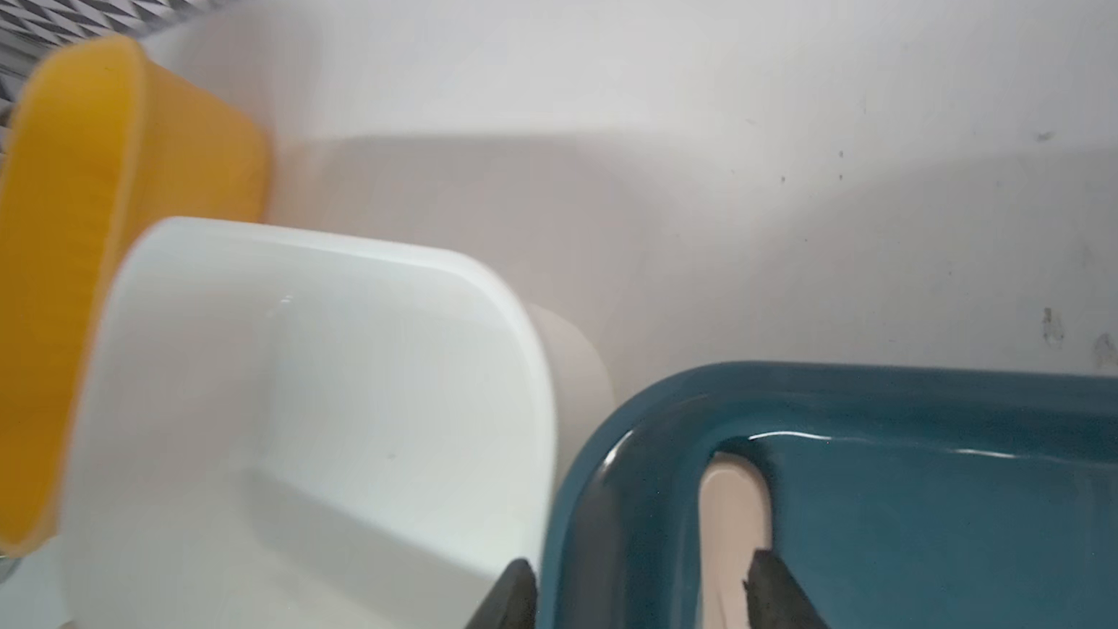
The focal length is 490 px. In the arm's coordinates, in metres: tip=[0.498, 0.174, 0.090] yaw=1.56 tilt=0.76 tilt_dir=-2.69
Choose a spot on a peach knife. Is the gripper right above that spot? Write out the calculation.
Peach knife: at (731, 517)
Going straight down, the gripper lands at: (681, 524)
Offset right in the picture ~ 0.014 m
Offset up in the picture ~ 0.002 m
Picture right, in the arm's axes = (cos(yaw), sin(yaw)) = (cos(1.56), sin(1.56)) = (0.011, 1.000)
Picture up, in the arm's axes = (-sin(yaw), cos(yaw)) = (-1.000, 0.011)
Move = offset right * picture right + offset up * picture up = 0.014 * (0.011, 1.000) + 0.002 * (-1.000, 0.011) = (-0.002, 0.014) m
Goal = tip + move = (0.498, 0.174) + (-0.002, 0.014) = (0.496, 0.188) m
Distance to move = sqrt((-0.002)**2 + 0.014**2) = 0.014 m
Lined up (within 0.02 m)? 0.014 < 0.02, so yes
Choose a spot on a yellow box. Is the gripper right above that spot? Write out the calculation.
Yellow box: at (69, 269)
Going straight down, the gripper lands at: (681, 524)
Offset right in the picture ~ -0.412 m
Offset up in the picture ~ 0.114 m
Picture right, in the arm's axes = (cos(yaw), sin(yaw)) = (cos(1.56), sin(1.56)) = (0.011, 1.000)
Picture up, in the arm's axes = (-sin(yaw), cos(yaw)) = (-1.000, 0.011)
Move = offset right * picture right + offset up * picture up = -0.412 * (0.011, 1.000) + 0.114 * (-1.000, 0.011) = (-0.119, -0.411) m
Goal = tip + move = (0.498, 0.174) + (-0.119, -0.411) = (0.379, -0.237) m
Distance to move = sqrt((-0.119)**2 + (-0.411)**2) = 0.428 m
Lined up (within 0.02 m)? 0.428 >= 0.02, so no
